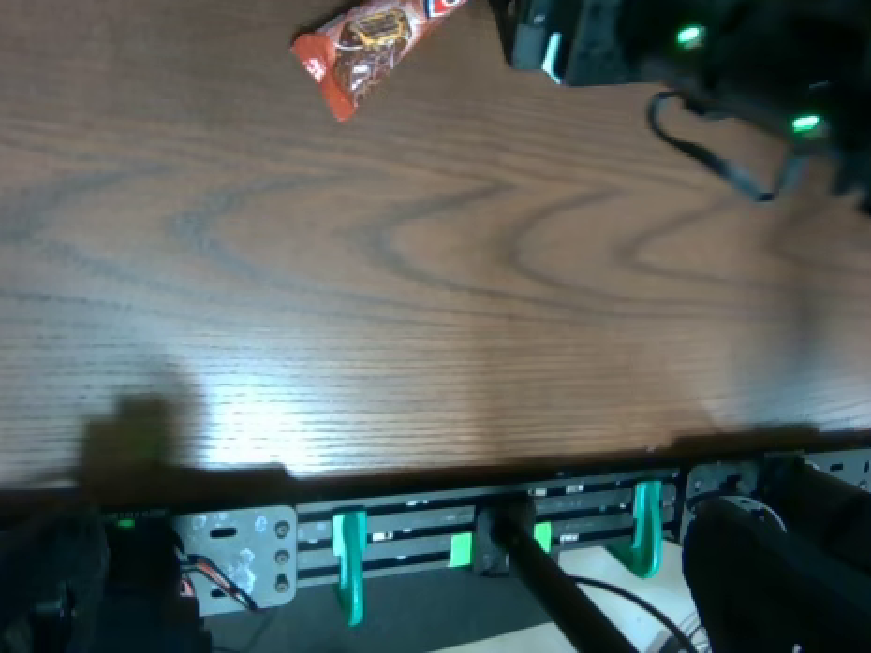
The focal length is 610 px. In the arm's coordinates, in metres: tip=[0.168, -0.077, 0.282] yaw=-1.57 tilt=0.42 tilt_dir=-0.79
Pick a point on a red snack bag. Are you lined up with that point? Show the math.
Red snack bag: at (354, 51)
Where the gripper would land: (244, 296)
Offset right in the image ~ 0.064 m
Offset up in the image ~ 0.144 m
Image right, in the arm's axes = (cos(yaw), sin(yaw)) = (cos(-1.57), sin(-1.57)) = (0.001, -1.000)
Image up, in the arm's axes = (-sin(yaw), cos(yaw)) = (1.000, 0.001)
Move = offset right * image right + offset up * image up = 0.064 * (0.001, -1.000) + 0.144 * (1.000, 0.001) = (0.144, -0.064) m
New position = tip + move = (0.168, -0.077) + (0.144, -0.064) = (0.312, -0.141) m
Length of the move = sqrt(0.144**2 + (-0.064)**2) = 0.158 m
Lined up (within 0.02 m)? 0.158 >= 0.02, so no
